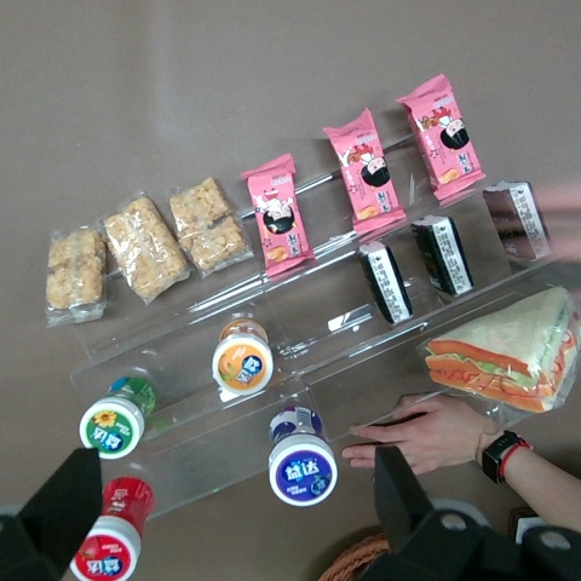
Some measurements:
distance, fingertips to the green gum - 31.2 centimeters
